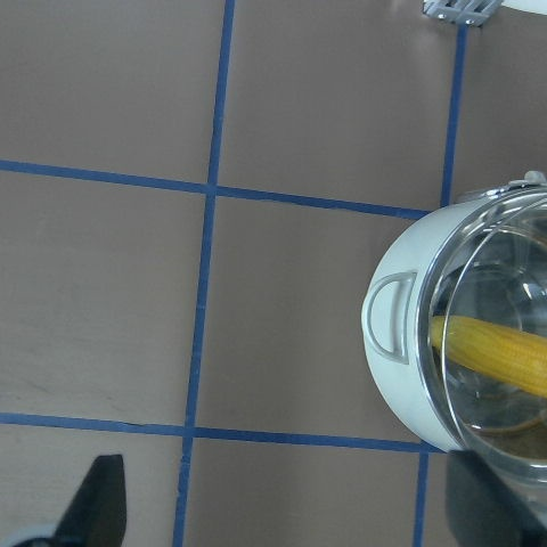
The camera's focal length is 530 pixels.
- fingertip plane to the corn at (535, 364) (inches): 11.7
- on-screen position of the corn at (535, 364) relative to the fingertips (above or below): above
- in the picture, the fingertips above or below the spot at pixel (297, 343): below
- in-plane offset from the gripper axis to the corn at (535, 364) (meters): right 0.246 and down 0.052
